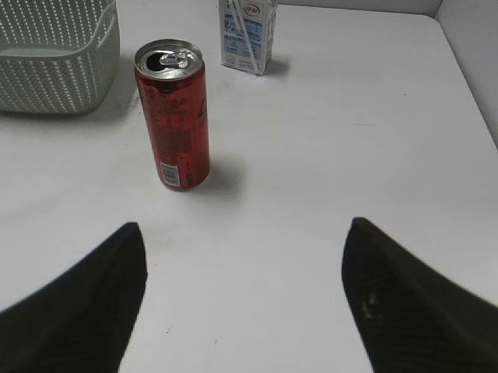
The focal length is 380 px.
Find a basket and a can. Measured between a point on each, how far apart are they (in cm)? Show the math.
Basket: at (59, 44), depth ≈ 52.3 cm
Can: at (170, 69), depth ≈ 28.8 cm
Offset in the image plane ≈ 22.1 cm
Depth offset = 52.3 - 28.8 = 23.5 cm
Total distance = √(offset in the image plane² + depth offset²) = √(22.1² + 23.5²) = 32.3 cm
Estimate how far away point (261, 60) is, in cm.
49.0
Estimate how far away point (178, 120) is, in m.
0.312
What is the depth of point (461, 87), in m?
0.508
